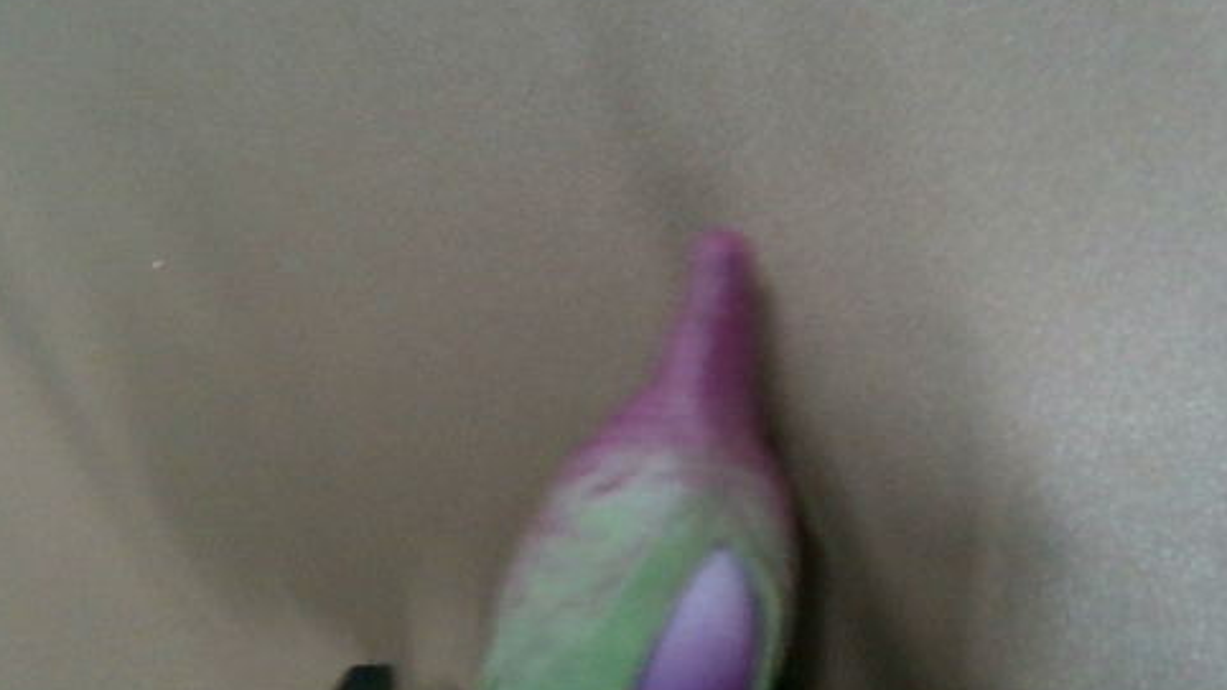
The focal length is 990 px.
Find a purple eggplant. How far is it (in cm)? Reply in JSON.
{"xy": [635, 653], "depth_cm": 10.2}
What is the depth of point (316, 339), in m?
0.15
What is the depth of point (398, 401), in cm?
15.2
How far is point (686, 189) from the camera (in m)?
0.13
